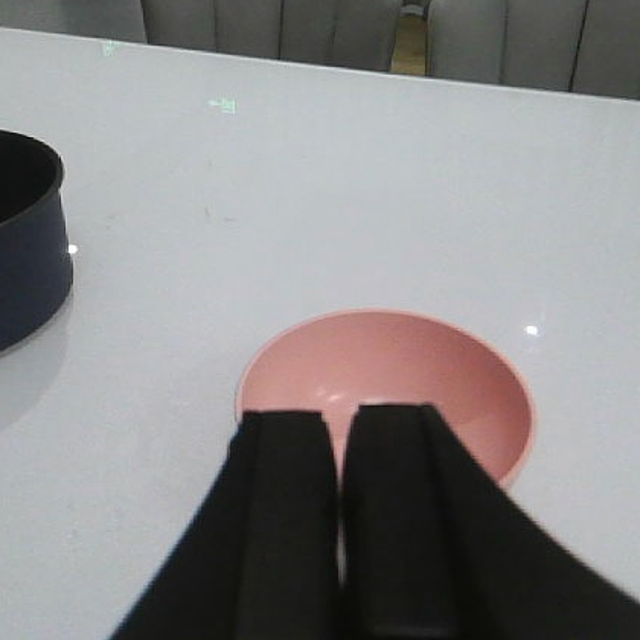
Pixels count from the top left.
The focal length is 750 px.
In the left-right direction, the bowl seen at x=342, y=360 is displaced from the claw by 6 mm right.
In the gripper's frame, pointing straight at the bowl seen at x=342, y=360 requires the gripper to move down.
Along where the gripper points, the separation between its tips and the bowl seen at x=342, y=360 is 255 mm.
